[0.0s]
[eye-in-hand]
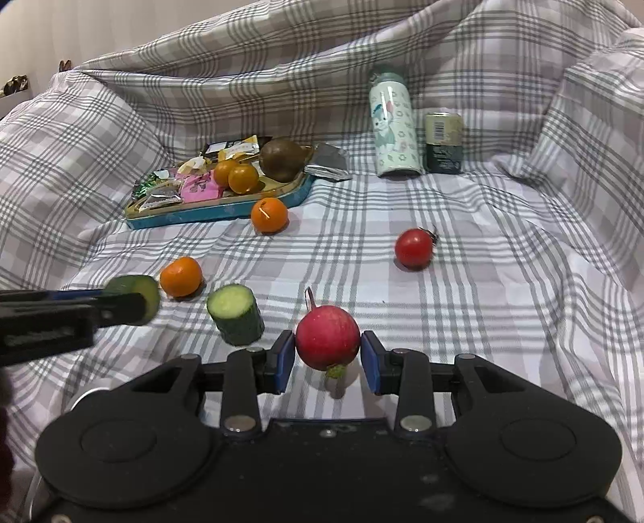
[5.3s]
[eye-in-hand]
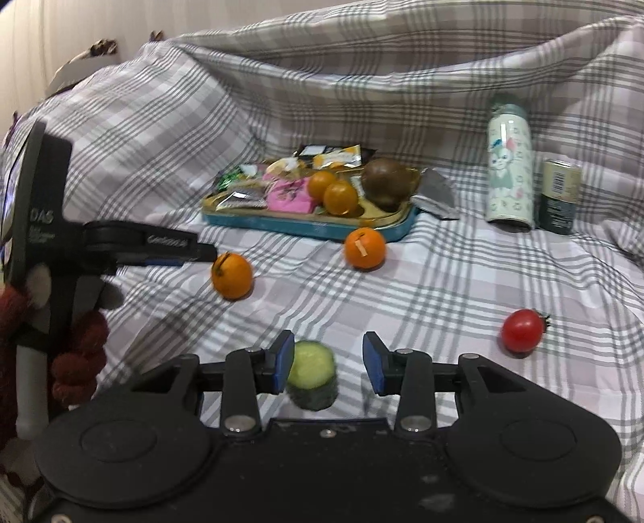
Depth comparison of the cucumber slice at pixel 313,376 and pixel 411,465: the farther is the cucumber slice at pixel 313,376.
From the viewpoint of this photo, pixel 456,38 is 0.314 meters away.
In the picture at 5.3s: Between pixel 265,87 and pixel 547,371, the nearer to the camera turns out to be pixel 547,371.
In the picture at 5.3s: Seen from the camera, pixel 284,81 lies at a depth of 0.425 meters.
